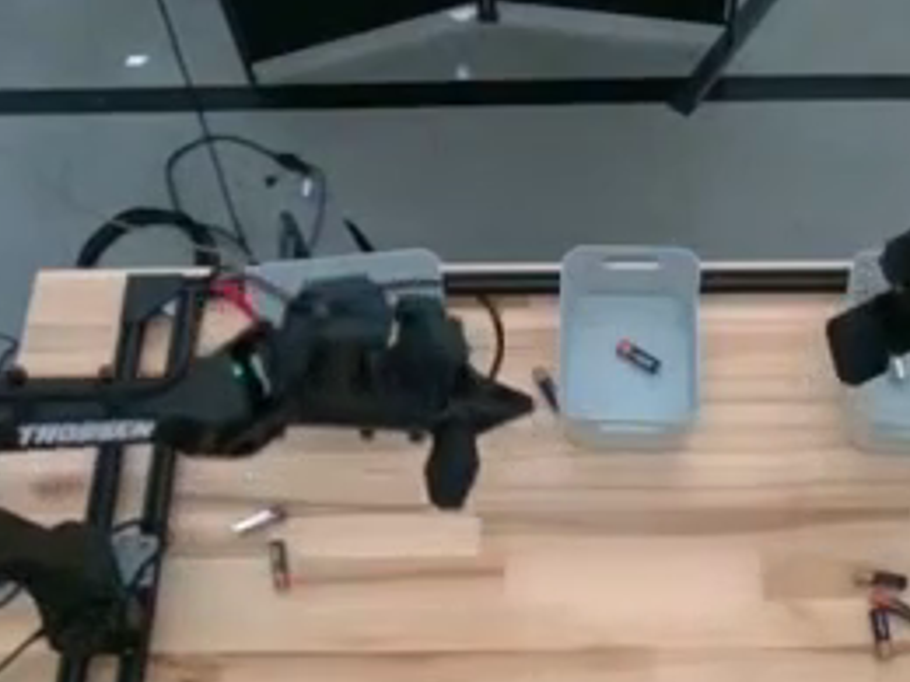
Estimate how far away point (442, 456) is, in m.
0.847
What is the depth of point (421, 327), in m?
0.857
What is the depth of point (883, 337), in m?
0.946
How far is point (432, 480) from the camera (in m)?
0.866
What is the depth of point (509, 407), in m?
0.923
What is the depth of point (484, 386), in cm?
92.5
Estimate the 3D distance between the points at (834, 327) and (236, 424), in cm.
48.9
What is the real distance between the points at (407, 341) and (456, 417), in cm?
7.1
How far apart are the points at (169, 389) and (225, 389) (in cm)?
3.9
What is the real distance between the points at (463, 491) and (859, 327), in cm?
35.8
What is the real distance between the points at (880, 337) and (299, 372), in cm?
47.8
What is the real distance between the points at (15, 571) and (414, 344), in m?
0.351
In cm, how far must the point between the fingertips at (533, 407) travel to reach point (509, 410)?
3.1
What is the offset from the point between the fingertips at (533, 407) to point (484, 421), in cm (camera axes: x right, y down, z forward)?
-3.9, 1.2, -2.4
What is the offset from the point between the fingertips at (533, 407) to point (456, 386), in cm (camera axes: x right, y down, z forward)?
-6.2, -1.6, -2.6
